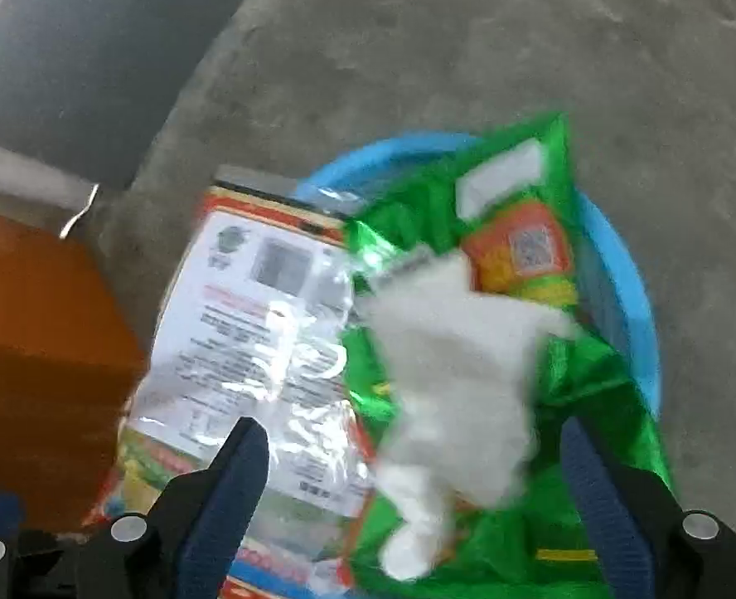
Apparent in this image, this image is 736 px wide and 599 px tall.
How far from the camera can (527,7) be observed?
524 millimetres

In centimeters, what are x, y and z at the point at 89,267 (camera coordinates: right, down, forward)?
(-51.0, -5.6, 83.2)

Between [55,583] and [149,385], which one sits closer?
[55,583]

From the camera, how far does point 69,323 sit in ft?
2.09

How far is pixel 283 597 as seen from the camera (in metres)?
0.23

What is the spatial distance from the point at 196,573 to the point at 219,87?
35.53 inches

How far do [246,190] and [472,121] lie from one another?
0.33 m

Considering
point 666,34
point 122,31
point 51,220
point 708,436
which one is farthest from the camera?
point 51,220

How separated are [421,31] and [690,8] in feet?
1.13

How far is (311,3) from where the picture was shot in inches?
29.52

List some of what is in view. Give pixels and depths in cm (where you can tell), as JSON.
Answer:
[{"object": "grey cabinet", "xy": [104, 26], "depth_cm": 68.7}, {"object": "blurred tissue", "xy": [452, 384]}, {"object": "green bag", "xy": [602, 401]}, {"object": "white bag", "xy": [246, 326]}]

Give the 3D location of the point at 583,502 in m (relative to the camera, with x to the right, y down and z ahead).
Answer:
(0.045, 0.044, 0.096)

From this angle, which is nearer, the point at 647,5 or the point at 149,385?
the point at 149,385

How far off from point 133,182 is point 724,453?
39.73 inches

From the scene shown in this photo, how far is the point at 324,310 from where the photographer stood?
257 mm

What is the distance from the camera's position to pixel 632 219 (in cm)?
41.7

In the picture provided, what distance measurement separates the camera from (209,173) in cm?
78.3

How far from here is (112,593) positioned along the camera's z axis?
0.06m
